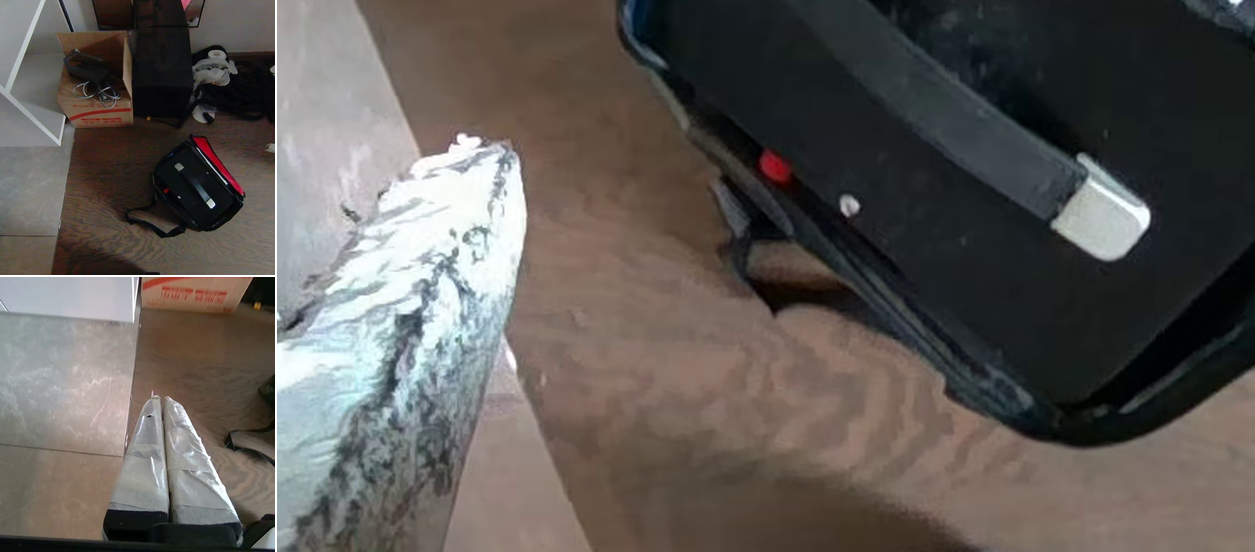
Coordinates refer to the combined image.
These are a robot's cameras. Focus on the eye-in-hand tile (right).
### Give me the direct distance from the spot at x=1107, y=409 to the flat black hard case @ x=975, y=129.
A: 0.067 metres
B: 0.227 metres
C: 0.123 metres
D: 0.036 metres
C

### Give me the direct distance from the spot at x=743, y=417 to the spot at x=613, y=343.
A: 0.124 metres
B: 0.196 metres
A

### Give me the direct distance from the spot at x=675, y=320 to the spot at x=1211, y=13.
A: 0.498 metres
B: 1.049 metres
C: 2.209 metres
A

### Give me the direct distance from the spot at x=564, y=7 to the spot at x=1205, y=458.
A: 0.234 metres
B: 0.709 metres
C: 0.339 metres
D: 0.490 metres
D

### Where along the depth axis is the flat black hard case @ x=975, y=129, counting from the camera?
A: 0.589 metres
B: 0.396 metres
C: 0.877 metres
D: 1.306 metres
B

